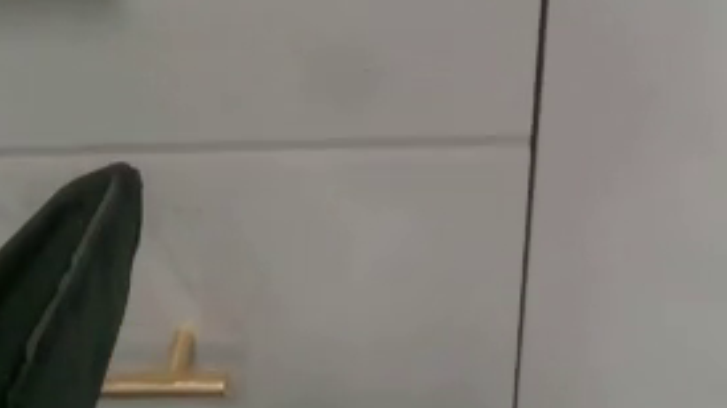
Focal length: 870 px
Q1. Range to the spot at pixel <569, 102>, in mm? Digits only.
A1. 293

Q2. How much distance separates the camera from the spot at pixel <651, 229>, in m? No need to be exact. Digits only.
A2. 0.34

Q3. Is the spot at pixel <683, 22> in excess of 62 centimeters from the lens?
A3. nope

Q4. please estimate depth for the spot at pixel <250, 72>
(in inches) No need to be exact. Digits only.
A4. 11

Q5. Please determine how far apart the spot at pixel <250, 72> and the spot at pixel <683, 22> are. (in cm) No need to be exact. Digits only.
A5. 14

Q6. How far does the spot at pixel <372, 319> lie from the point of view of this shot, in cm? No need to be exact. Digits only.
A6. 38

